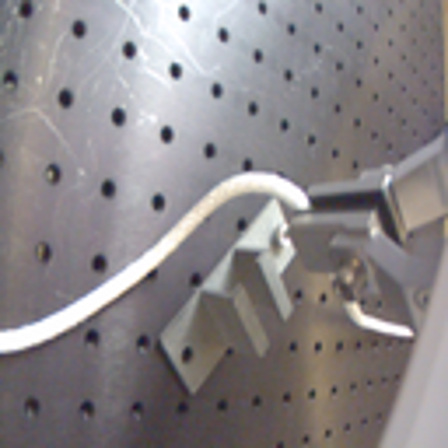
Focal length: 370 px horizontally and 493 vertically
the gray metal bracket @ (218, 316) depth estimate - 17.4 centimeters
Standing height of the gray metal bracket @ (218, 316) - 3.0 centimeters
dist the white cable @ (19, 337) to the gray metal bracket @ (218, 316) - 9.1 centimeters
